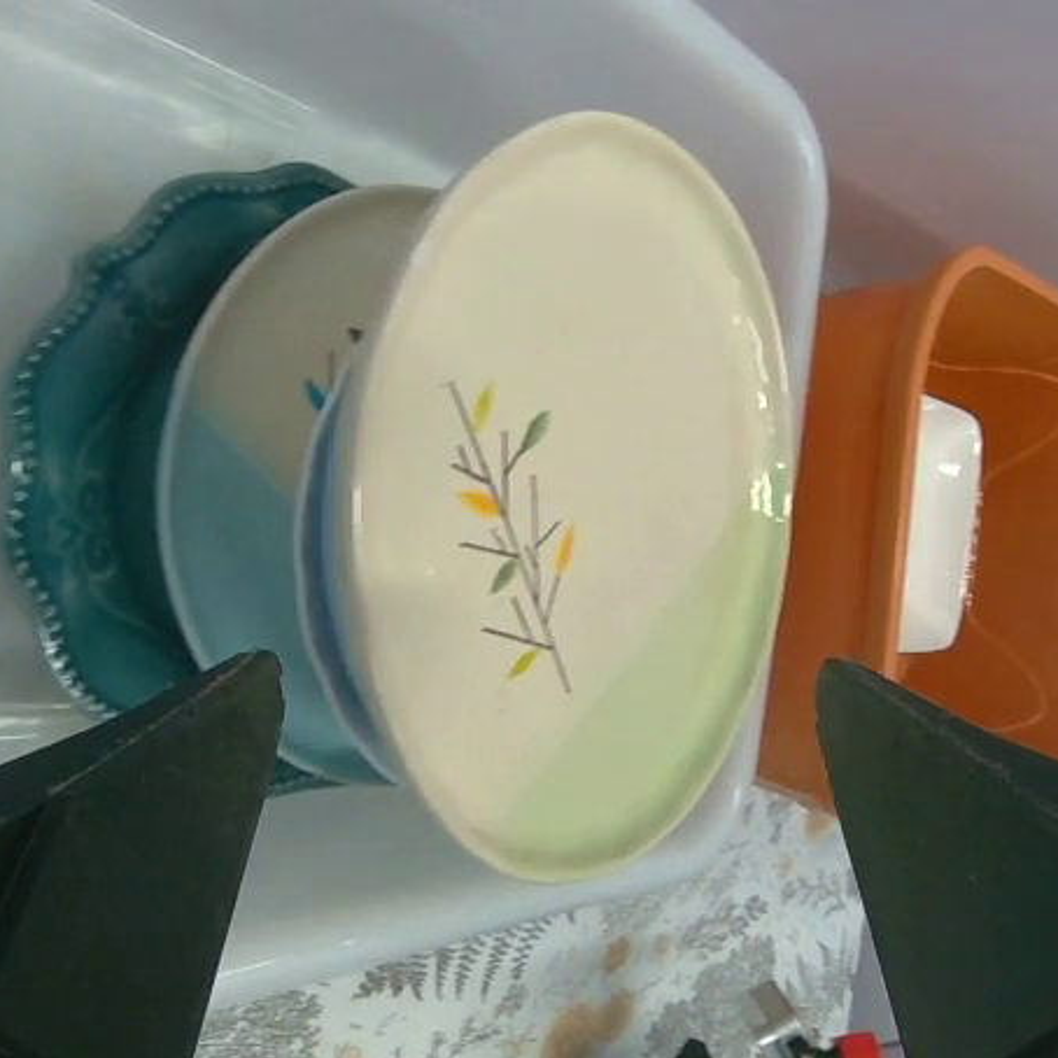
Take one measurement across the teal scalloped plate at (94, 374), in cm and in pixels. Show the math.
True span ~ 15.0 cm
Opposite edges: (56, 677), (213, 172)
Apparent span = sqrt((213 - 56)**2 + (677 - 172)**2) = 529 px
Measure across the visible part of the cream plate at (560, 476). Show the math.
True span ~ 19.7 cm
Opposite edges: (561, 117), (561, 877)
Apparent span = 877 - 117 = 760 px
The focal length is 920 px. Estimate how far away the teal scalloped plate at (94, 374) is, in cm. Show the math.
Distance = focal length * true span / apparent span = 920 * 15.0 / 529 = 26.1 cm
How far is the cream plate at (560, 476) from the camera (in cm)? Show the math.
Distance = focal length * true span / apparent span = 920 * 19.7 / 760 = 23.8 cm
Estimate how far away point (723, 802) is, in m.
0.37
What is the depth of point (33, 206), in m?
0.28
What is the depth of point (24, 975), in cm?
7.9
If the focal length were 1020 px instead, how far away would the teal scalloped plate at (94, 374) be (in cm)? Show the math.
Distance = focal length * true span / apparent span = 1020 * 15.0 / 529 = 28.9 cm
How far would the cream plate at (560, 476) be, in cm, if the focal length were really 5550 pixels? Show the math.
Distance = focal length * true span / apparent span = 5550 * 19.7 / 760 = 143.9 cm
